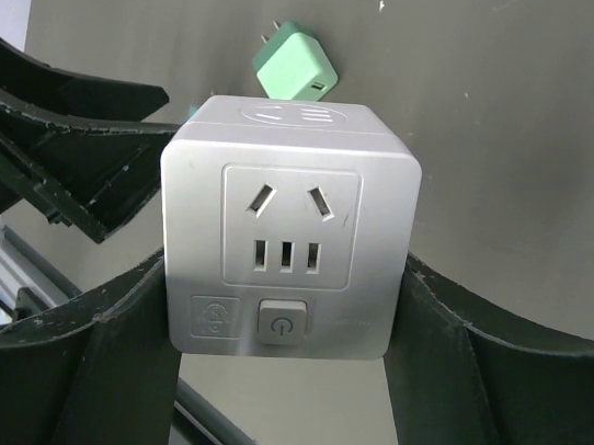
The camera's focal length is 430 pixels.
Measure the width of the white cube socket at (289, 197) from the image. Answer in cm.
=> around 5.7 cm
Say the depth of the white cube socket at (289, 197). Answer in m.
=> around 0.095 m
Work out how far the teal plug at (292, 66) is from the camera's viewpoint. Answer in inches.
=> around 10.3 in
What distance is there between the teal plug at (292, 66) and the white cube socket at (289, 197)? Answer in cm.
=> around 18.3 cm
